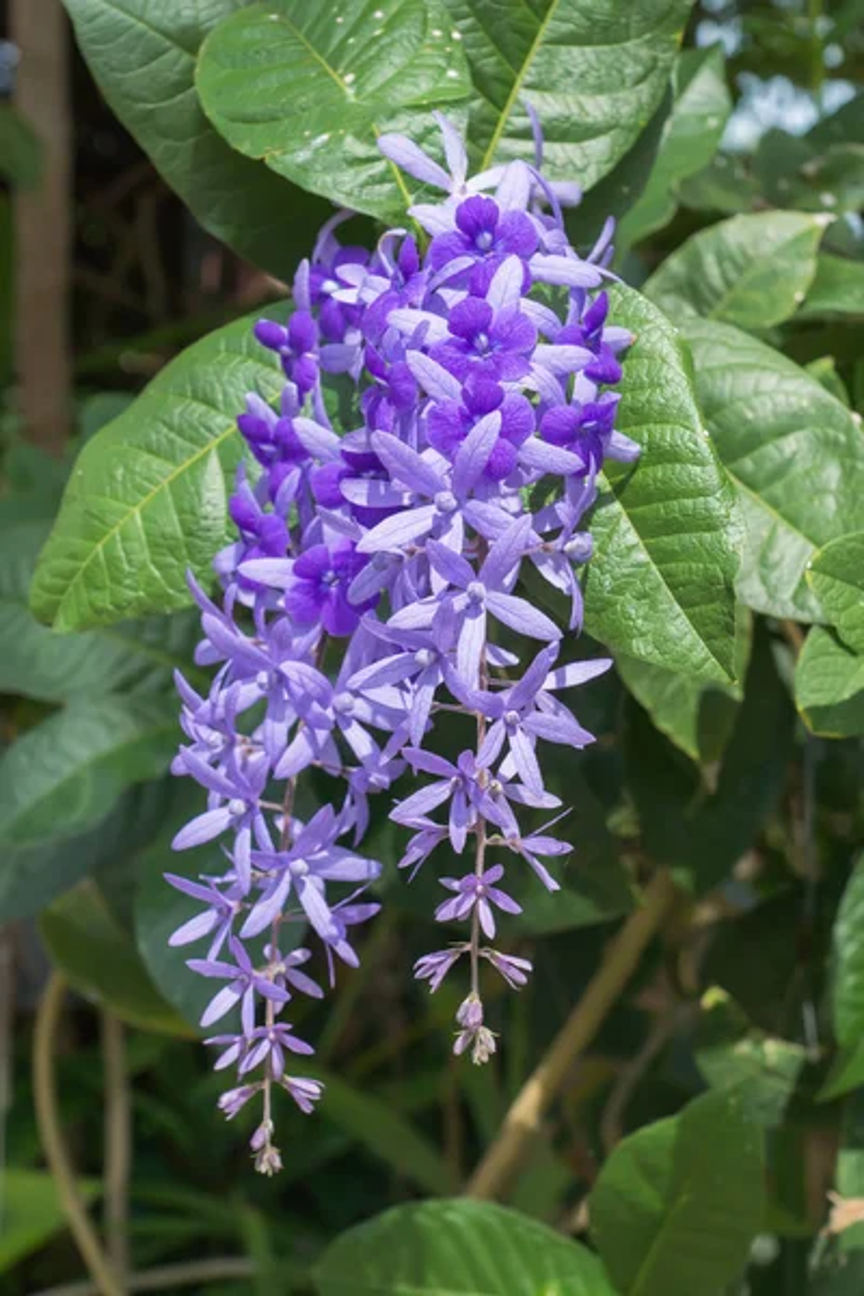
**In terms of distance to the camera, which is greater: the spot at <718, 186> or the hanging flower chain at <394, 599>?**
spot at <718, 186>

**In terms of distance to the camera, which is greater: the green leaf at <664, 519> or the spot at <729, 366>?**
spot at <729, 366>

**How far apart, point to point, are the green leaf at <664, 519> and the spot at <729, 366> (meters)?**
0.098

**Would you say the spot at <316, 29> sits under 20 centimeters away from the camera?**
no

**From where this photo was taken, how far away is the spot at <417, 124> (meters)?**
0.520

